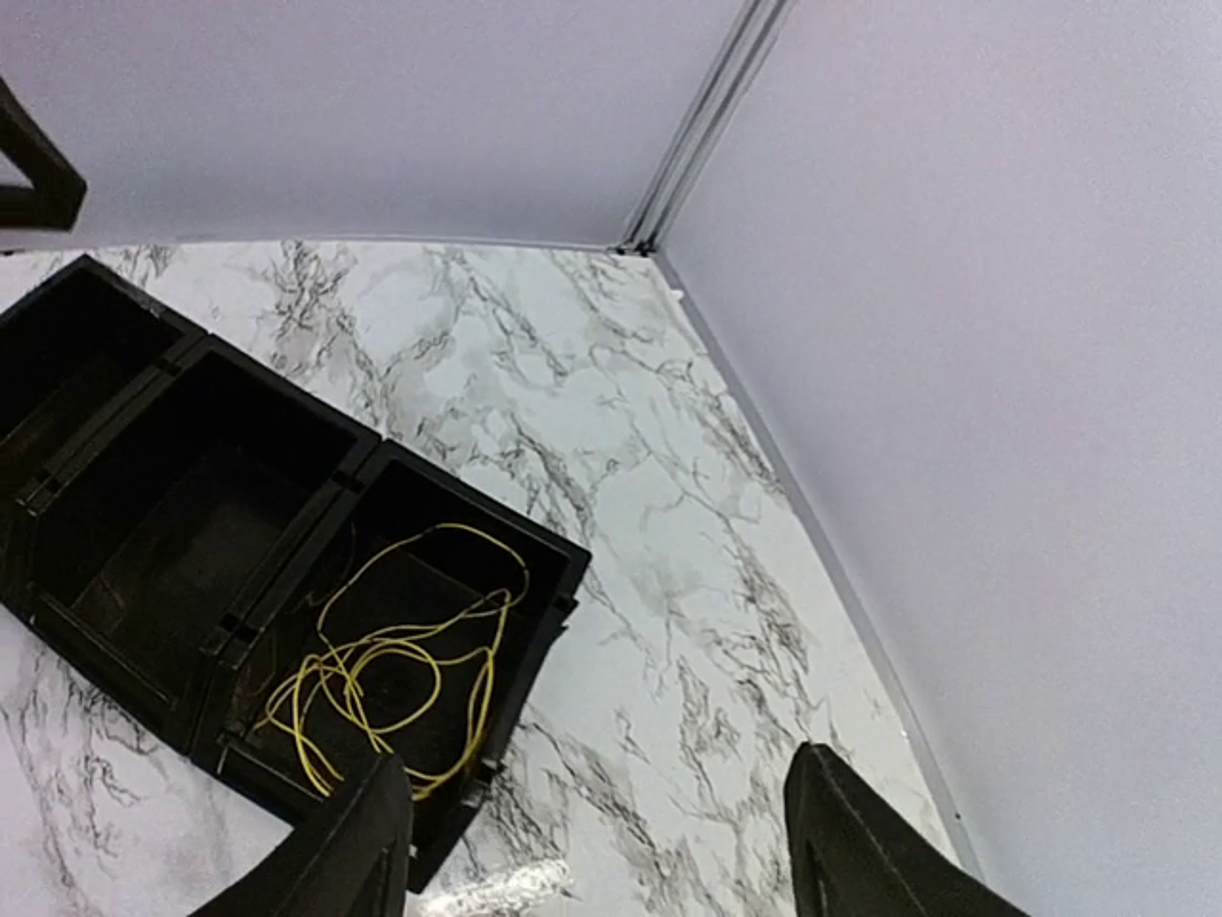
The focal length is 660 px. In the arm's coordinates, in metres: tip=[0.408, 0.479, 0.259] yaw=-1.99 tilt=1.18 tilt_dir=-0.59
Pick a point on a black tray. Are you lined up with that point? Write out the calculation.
Black tray: at (149, 539)
Going straight down, the gripper lands at: (425, 860)
Gap right in the picture ≈ -0.170 m
Gap up in the picture ≈ 0.144 m
Picture right, in the arm's axes = (cos(yaw), sin(yaw)) = (cos(-1.99), sin(-1.99)) = (-0.407, -0.913)
Picture up, in the arm's axes = (-sin(yaw), cos(yaw)) = (0.913, -0.407)
Move = gap right · picture right + gap up · picture up = -0.170 · (-0.407, -0.913) + 0.144 · (0.913, -0.407) = (0.201, 0.097) m
Goal = tip + move = (0.408, 0.479) + (0.201, 0.097) = (0.609, 0.576) m
Distance to move = √(0.201² + 0.097²) = 0.223 m
Lined up (within 0.02 m)? 0.223 ≥ 0.02, so no
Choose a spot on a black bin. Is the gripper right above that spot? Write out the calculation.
Black bin: at (86, 339)
Going straight down, the gripper lands at: (425, 860)
Gap right in the picture ≈ -0.269 m
Gap up in the picture ≈ 0.259 m
Picture right, in the arm's axes = (cos(yaw), sin(yaw)) = (cos(-1.99), sin(-1.99)) = (-0.407, -0.913)
Picture up, in the arm's axes = (-sin(yaw), cos(yaw)) = (0.913, -0.407)
Move = gap right · picture right + gap up · picture up = -0.269 · (-0.407, -0.913) + 0.259 · (0.913, -0.407) = (0.346, 0.140) m
Goal = tip + move = (0.408, 0.479) + (0.346, 0.140) = (0.754, 0.619) m
Distance to move = √(0.346² + 0.140²) = 0.373 m
Lined up (within 0.02 m)? 0.373 ≥ 0.02, so no
